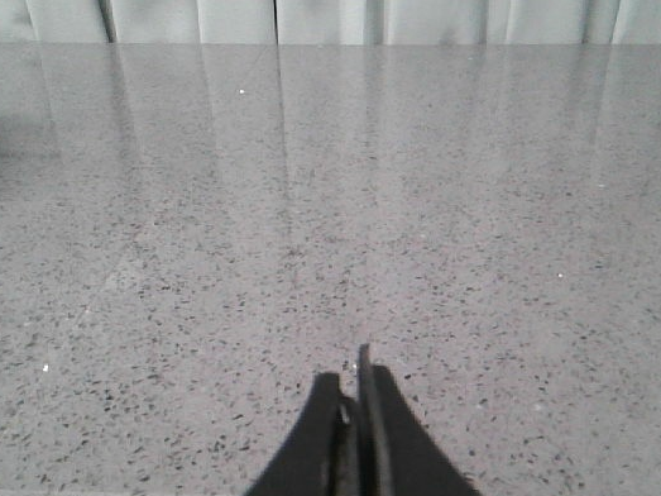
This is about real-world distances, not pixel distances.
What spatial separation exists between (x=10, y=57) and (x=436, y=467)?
0.749m

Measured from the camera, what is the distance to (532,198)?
363 millimetres

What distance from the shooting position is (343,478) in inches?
3.37

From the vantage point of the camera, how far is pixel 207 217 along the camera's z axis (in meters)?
0.347

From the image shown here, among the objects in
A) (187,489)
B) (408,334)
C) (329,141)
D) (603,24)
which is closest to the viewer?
(187,489)

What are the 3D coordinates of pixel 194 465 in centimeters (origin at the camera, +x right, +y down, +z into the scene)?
(-4.3, 6.8, 19.6)

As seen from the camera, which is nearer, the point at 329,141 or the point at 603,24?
the point at 329,141

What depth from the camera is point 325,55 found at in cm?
69.2

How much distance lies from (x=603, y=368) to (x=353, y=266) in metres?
0.118

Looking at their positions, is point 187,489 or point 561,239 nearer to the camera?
point 187,489

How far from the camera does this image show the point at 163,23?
747mm

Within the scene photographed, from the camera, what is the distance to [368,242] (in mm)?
319

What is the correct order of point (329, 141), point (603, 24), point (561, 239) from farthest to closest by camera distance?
1. point (603, 24)
2. point (329, 141)
3. point (561, 239)

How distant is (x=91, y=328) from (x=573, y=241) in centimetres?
23.2

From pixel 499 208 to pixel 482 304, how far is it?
100mm

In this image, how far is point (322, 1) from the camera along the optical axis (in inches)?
28.36

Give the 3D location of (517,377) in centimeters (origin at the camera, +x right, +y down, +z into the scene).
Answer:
(6.9, 4.8, 22.8)

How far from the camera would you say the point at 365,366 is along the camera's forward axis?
0.713 feet

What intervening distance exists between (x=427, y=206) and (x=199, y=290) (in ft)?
0.467

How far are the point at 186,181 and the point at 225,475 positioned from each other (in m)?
0.235

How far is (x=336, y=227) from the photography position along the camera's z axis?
33.5 centimetres

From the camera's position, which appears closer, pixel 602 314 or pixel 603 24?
pixel 602 314

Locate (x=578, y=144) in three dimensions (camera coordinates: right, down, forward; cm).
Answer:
(17.5, -7.3, 43.8)
